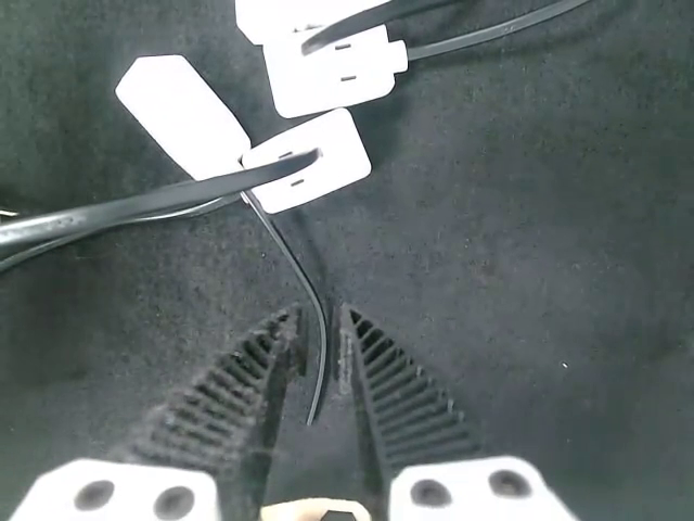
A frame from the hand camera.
Work out whether the spot at (475, 376) or the spot at (334, 52) is the more distant one.
spot at (475, 376)

Report the depth value at the spot at (679, 482). Give it in inches. Number only.
10.0

Along the viewing direction, how far away is the spot at (132, 144), in inches? Number only.
8.7

